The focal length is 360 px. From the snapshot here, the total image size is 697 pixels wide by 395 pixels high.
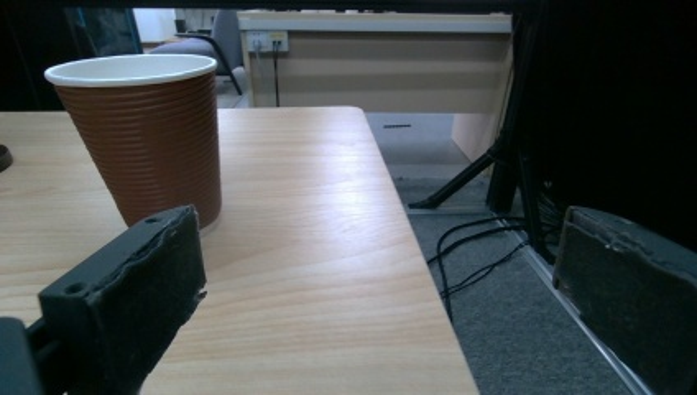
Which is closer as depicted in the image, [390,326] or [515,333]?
[390,326]

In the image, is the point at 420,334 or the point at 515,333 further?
the point at 515,333

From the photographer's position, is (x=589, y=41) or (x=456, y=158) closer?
(x=589, y=41)

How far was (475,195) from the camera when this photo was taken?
1687 millimetres

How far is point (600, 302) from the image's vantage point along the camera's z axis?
74mm

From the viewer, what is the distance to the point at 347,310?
7.44 inches

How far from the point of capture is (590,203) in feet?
3.83

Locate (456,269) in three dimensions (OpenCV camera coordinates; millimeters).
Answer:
(379, 251, 1244)

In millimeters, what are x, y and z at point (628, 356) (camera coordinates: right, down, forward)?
(54, 31, 68)

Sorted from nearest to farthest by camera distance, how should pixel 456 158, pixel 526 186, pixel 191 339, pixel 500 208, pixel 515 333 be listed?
pixel 191 339 < pixel 515 333 < pixel 526 186 < pixel 500 208 < pixel 456 158

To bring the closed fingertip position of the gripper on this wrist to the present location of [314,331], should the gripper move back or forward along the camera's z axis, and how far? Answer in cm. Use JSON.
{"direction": "forward", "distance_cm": 6.4}

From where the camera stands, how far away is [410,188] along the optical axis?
174.0 centimetres

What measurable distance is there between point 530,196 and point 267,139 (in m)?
1.17

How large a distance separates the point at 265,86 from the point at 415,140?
108.5cm

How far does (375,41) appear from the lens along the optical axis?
1543mm

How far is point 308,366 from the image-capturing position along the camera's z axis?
0.16 m

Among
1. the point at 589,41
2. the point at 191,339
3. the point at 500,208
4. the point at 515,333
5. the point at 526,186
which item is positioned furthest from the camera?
the point at 500,208

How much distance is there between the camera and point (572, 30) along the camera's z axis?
3.700 ft

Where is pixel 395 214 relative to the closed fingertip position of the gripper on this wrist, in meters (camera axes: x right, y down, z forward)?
(0.028, 0.007, 0.161)

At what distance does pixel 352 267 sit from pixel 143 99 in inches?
5.77

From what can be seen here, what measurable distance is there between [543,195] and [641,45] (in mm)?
606

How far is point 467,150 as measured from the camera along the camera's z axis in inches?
82.05

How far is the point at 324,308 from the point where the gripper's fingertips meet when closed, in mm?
96

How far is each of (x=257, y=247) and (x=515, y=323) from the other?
1.02 metres

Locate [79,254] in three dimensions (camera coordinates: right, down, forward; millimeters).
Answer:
(-172, 37, 227)

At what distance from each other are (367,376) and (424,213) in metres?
1.45

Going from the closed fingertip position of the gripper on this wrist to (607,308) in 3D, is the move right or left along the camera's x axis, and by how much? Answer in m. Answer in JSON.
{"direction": "right", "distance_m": 0.045}
